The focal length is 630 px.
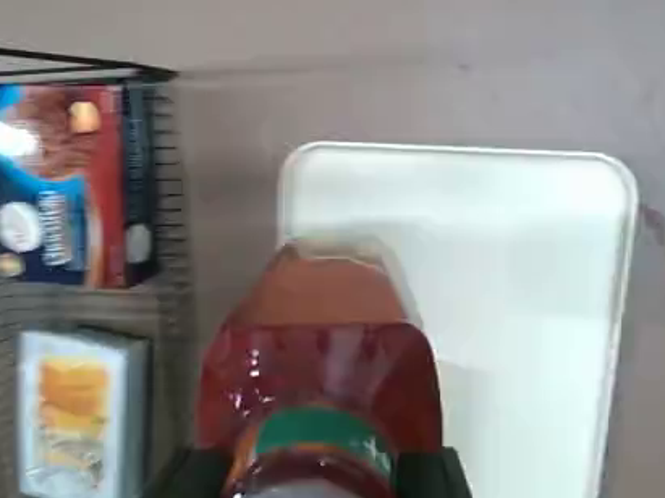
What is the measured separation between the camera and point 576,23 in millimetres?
436

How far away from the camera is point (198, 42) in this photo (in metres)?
0.51

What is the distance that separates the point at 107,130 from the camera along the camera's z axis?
472mm

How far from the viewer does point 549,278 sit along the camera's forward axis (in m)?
0.47

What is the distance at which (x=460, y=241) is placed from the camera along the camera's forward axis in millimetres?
480

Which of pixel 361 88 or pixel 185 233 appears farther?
pixel 185 233

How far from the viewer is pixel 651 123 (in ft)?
1.43

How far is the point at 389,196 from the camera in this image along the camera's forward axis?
0.49 metres

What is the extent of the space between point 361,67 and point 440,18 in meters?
0.07

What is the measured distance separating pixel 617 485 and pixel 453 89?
1.104 ft

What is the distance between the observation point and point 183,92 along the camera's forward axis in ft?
1.70

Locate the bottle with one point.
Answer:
(317, 369)

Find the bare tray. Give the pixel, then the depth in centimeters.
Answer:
(528, 288), 47.3 centimeters

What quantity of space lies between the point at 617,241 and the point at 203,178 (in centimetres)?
32.8

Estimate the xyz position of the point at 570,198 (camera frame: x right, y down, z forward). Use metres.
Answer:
(0.175, -0.037, 0.455)

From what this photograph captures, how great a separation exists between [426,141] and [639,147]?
0.15 m

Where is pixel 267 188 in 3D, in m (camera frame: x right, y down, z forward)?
(-0.052, -0.049, 0.512)

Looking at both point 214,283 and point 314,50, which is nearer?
point 314,50
